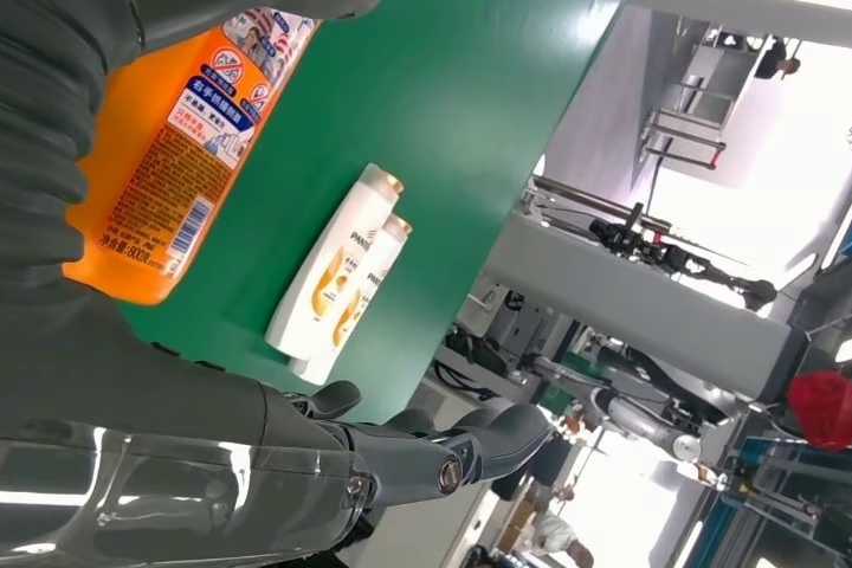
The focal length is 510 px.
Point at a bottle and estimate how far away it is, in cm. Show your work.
Location: (322, 281)
Endpoints: (282, 351), (386, 172)
Apparent size = √((386 − 282)² + (351 − 172)²) = 207 px
Actual size ≈ 19.1 cm
Distance = focal length × actual size / apparent size = 510 × 19.1 / 207 = 47.1 cm
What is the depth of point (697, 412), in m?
1.651
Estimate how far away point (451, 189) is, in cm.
67.1
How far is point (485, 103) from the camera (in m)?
0.645
